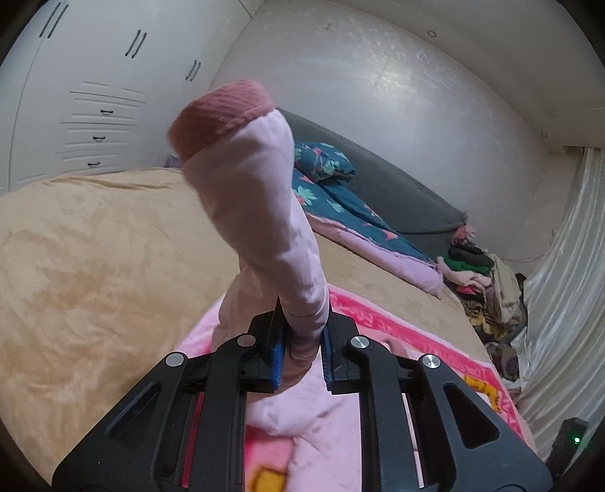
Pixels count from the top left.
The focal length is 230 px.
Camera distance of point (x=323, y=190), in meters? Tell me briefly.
The estimated depth of point (x=323, y=190) from the camera is 1.344 m.

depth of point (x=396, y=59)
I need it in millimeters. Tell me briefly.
The z-distance from the camera to point (x=396, y=59) is 1681 mm.

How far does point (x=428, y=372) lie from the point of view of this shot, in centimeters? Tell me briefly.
Seen from the camera, point (x=428, y=372) lies at a depth of 5.6 cm.

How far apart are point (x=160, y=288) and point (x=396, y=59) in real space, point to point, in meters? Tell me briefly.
The 3D distance between point (x=160, y=288) and point (x=396, y=59) comes to 2.622 m.

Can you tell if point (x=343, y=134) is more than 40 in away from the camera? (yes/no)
Yes.

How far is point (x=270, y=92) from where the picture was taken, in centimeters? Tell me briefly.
Point (x=270, y=92) lies at roughly 198.1 cm from the camera.

